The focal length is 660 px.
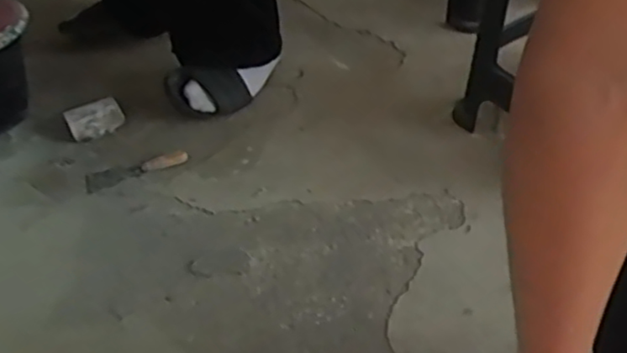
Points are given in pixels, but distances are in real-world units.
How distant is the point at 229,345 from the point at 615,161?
68.7 centimetres

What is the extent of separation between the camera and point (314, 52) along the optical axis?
1475 millimetres

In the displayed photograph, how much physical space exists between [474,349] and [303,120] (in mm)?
592

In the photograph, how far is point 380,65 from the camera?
1.471 meters

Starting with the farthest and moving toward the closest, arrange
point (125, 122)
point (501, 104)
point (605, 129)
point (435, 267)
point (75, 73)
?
point (75, 73)
point (125, 122)
point (501, 104)
point (435, 267)
point (605, 129)

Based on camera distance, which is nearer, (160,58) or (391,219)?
(391,219)

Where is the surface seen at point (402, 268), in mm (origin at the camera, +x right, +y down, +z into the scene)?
(135, 140, 1011)

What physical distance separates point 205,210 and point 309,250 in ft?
0.689

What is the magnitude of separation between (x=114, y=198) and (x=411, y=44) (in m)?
0.749

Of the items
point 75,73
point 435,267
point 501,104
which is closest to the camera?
point 435,267

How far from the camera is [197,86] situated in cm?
130.2

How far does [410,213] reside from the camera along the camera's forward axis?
110.2 centimetres

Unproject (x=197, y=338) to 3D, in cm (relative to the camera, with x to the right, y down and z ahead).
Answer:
(-16.3, 22.7, 93.2)

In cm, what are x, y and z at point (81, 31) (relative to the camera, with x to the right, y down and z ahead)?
(-54.7, -34.1, 156.3)

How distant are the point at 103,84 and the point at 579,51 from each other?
133.7cm

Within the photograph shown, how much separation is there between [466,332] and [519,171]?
602 mm

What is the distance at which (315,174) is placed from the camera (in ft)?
3.872

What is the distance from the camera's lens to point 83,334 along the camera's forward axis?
0.932m

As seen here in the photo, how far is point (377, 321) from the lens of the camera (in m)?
0.936

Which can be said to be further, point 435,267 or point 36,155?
point 36,155

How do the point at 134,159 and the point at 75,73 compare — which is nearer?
the point at 134,159

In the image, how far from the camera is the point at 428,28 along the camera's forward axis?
1.569 m

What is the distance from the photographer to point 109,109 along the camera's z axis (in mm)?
1317
